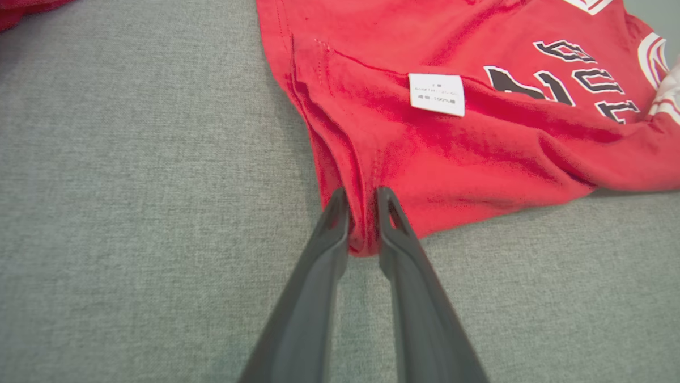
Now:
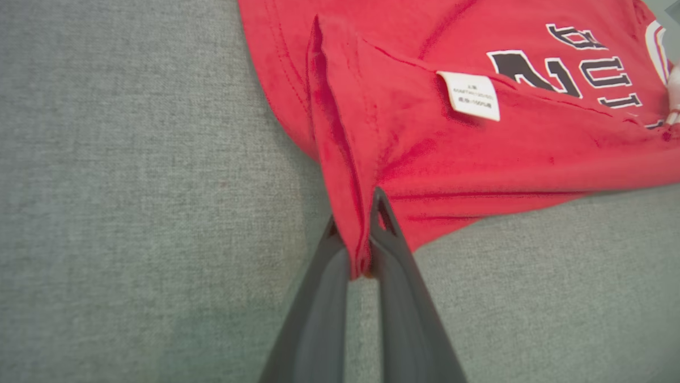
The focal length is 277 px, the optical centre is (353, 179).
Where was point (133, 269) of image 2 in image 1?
[185, 315]
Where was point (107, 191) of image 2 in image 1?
[167, 245]
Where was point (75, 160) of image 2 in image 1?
[143, 218]
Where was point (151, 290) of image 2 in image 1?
[199, 334]
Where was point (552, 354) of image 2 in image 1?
out of view
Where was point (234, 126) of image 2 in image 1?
[273, 187]
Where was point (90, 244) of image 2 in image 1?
[151, 292]
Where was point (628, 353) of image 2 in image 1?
out of view
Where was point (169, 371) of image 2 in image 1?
out of view
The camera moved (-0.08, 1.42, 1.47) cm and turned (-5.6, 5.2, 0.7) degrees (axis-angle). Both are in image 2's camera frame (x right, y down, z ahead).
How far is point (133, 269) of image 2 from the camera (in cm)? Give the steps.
Same point in image 1: (185, 315)
Lens distortion: too large to triangulate
Depth ≈ 9.4 cm
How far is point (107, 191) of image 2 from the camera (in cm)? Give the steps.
Same point in image 1: (167, 245)
Lens distortion: too large to triangulate
Depth ≈ 9.8 cm
